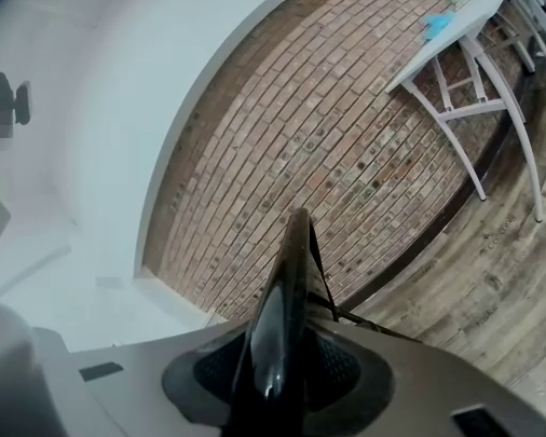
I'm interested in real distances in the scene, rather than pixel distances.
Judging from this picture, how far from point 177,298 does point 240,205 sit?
96.8 centimetres

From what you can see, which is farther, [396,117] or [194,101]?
[194,101]

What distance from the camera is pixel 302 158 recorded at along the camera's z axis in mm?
710

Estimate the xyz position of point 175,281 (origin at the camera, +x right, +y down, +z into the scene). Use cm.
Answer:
(-76.6, 46.9, 110.1)

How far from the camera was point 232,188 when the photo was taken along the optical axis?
31.88 inches

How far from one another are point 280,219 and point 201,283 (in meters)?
0.746

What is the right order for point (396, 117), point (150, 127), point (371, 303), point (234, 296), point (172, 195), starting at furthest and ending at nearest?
point (234, 296), point (172, 195), point (371, 303), point (150, 127), point (396, 117)

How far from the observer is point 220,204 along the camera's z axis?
0.847 m

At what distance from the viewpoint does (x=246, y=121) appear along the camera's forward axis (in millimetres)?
708

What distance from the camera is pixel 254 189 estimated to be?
0.791 m

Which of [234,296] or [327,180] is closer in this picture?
[327,180]

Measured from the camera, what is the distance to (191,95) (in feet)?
2.001

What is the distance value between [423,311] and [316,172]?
2.605 ft

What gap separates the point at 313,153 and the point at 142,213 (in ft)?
3.159

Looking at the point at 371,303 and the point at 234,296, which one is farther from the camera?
the point at 234,296

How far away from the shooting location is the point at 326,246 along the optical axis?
0.801 meters

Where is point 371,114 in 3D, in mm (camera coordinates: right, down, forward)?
(424, -468, 595)

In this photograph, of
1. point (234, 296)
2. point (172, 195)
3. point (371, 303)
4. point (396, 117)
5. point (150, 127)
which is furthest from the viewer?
point (234, 296)

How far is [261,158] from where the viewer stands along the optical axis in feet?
2.438

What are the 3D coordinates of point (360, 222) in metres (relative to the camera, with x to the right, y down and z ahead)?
(0.429, 0.015, 0.734)

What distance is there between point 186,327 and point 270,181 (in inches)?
47.01

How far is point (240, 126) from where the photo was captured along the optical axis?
2.363ft

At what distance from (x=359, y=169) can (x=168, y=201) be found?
1052 mm
